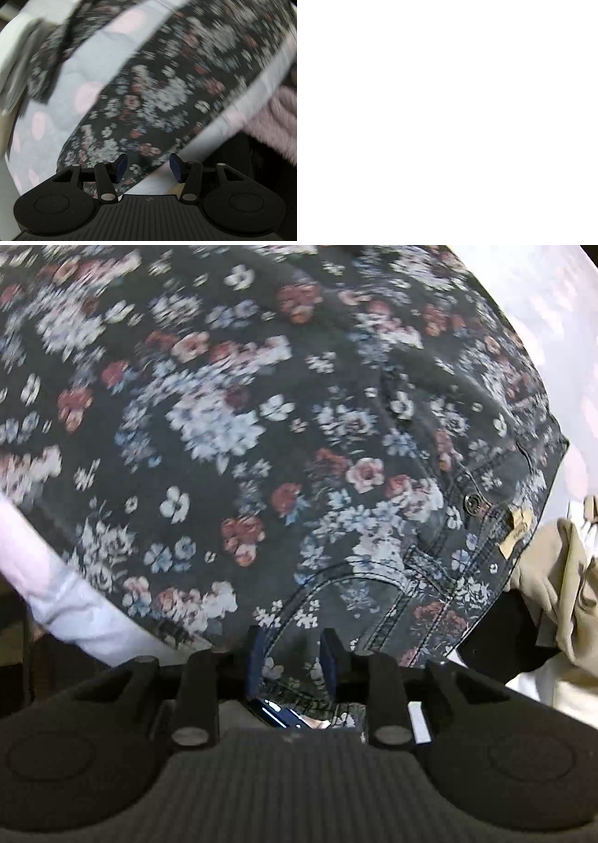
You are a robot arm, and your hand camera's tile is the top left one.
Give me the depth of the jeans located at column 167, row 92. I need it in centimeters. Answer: 20.9 centimeters, roughly.
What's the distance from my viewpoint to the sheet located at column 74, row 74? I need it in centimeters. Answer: The sheet located at column 74, row 74 sits about 24.6 centimeters away.
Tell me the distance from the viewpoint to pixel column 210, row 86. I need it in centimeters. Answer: Approximately 19.5 centimeters.
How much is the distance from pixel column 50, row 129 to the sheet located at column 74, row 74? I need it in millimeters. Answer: ~136 millimeters
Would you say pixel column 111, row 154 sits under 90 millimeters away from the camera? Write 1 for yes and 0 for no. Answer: 0
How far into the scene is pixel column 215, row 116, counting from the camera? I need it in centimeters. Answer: It's about 19.4 centimeters away.
